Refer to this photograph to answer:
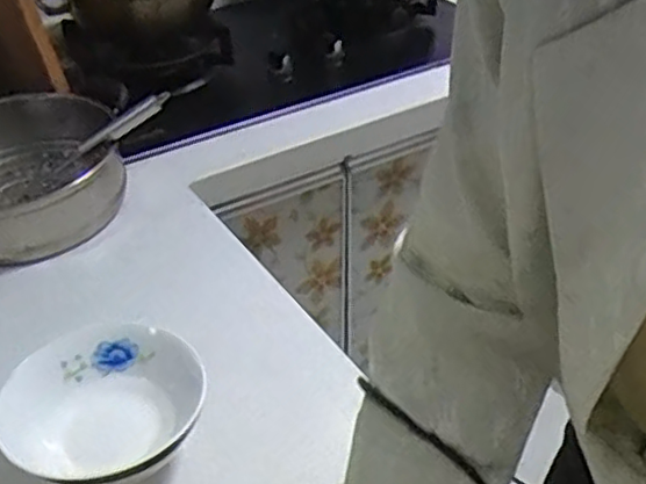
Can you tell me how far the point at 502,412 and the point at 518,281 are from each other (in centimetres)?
10.2

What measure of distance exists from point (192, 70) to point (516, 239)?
34.61 inches

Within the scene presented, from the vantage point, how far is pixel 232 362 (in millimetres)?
695

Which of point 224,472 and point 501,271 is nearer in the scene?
point 501,271

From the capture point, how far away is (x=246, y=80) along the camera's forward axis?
1.200m

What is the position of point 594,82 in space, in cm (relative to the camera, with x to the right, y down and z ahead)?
(9.0, -5.3, 25.3)

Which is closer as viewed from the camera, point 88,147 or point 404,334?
point 404,334

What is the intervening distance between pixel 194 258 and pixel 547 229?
0.572 metres

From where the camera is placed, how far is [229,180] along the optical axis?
3.233ft

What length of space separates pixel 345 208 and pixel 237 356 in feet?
1.675

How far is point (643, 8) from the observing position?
229 millimetres

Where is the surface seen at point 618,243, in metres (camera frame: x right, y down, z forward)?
(0.107, 0.000, 0.277)

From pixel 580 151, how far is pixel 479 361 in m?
0.161

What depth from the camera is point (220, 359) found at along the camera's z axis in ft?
2.299

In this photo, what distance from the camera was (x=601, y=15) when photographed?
9.40 inches

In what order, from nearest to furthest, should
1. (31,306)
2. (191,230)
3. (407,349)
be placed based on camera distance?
(407,349)
(31,306)
(191,230)

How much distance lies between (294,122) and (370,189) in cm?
20.2

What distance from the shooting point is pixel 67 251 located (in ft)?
2.741

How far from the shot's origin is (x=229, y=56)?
116.8cm

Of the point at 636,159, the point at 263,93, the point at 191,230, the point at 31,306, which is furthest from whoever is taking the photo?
the point at 263,93

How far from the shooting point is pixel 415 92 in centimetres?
112.3

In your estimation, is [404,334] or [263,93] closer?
[404,334]

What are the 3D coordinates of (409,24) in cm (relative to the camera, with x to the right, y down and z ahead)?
(14.0, -35.3, 123.0)
